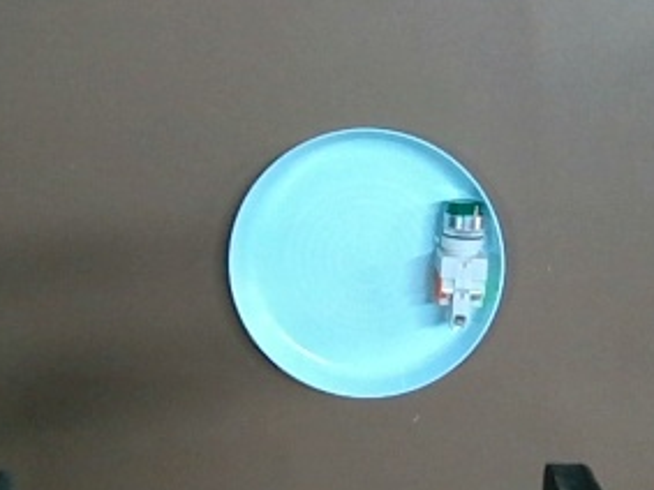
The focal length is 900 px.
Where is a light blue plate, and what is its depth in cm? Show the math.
Pixel: (336, 223)
Opposite edges: (366, 128), (366, 396)
Span in the image = 396 - 128 = 268 px
Real span ~ 18.3 cm
Distance from the camera = focal length * real span / span in the image = 900 * 18.3 / 268 = 61.5 cm
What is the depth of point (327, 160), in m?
0.60
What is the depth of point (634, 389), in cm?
61.8
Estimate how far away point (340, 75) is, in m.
0.60
